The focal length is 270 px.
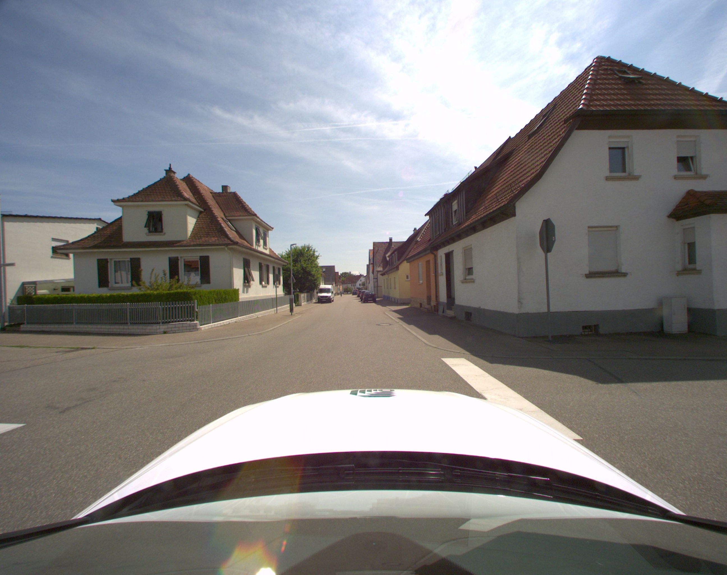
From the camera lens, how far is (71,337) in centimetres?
1047

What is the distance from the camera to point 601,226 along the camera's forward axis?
8.07m

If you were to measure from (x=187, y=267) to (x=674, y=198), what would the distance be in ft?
82.9

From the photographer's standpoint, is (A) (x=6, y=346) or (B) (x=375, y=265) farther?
(B) (x=375, y=265)

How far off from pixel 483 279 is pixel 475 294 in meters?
0.85

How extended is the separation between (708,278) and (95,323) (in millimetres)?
21356

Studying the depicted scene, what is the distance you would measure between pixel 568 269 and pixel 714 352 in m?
3.24

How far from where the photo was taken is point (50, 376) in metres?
5.27

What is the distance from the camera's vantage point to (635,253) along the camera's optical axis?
317 inches

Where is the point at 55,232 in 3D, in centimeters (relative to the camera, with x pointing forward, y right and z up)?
(1911, -2202, 374)

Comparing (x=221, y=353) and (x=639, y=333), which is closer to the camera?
(x=221, y=353)

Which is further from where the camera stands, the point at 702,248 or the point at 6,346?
the point at 6,346

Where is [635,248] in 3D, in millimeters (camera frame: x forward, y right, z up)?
(8055, 7906, 1084)

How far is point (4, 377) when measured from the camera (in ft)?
17.5

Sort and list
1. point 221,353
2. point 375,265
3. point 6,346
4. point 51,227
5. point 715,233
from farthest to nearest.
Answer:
1. point 375,265
2. point 51,227
3. point 6,346
4. point 715,233
5. point 221,353

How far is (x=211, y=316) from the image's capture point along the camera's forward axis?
40.7ft

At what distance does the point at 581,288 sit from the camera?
26.1 feet

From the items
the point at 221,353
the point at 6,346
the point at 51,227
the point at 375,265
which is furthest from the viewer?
the point at 375,265

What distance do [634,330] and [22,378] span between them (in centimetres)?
1470

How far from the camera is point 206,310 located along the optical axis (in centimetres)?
1206

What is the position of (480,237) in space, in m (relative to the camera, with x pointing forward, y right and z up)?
(9.94, 4.08, 1.74)

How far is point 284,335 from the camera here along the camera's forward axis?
31.6 feet

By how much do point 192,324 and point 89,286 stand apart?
34.3 ft
